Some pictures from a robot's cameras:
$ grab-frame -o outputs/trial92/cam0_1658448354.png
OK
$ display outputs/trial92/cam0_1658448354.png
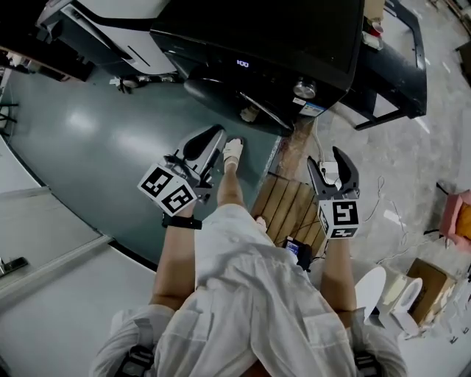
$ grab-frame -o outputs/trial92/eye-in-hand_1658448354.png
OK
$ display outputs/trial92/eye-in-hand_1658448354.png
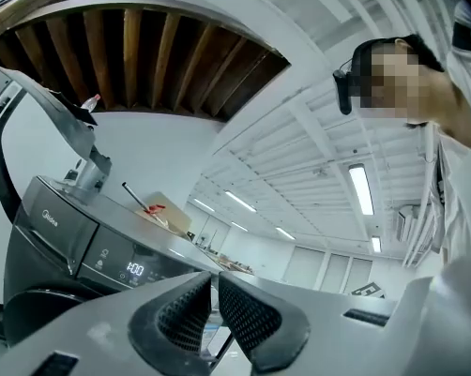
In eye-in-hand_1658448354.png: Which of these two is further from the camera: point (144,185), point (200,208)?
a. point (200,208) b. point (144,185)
a

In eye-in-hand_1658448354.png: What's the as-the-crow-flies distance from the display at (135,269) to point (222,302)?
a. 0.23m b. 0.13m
a

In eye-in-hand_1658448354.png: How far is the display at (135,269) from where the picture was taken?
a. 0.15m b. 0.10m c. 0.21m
c

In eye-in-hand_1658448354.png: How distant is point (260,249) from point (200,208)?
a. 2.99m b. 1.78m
a

